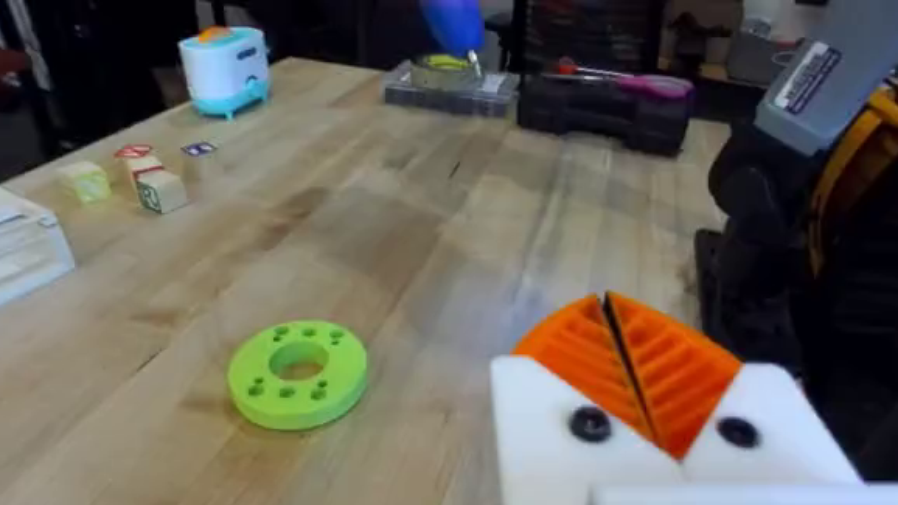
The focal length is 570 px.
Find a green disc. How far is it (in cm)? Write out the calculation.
Location: (283, 403)
Opposite edges: (229, 376), (365, 376)
Size in pixels = 365 - 229 = 136 px
Actual size: about 8.6 cm
Distance from the camera = focal length * actual size / size in pixels = 570 * 8.6 / 136 = 36.0 cm
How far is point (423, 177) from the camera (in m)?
0.661
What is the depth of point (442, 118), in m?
0.825
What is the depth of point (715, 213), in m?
0.638
